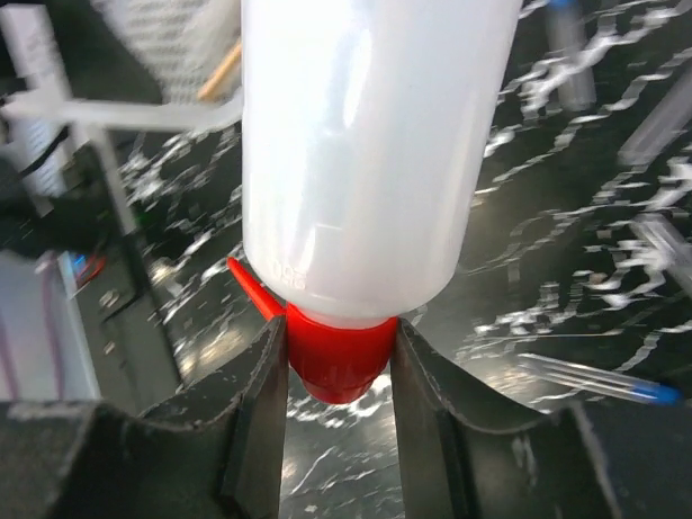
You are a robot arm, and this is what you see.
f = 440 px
the spot at pixel <473, 458> vs the spot at pixel <59, 24> farther ... spot at pixel <59, 24>
nearest pick (the spot at pixel <70, 179>, the spot at pixel <455, 340>) ... spot at pixel <455, 340>
depth reading for the spot at pixel <361, 431> (inches) ... 13.2
nearer to lens (the spot at pixel <470, 123> / the spot at pixel <106, 327>) ... spot at pixel <470, 123>
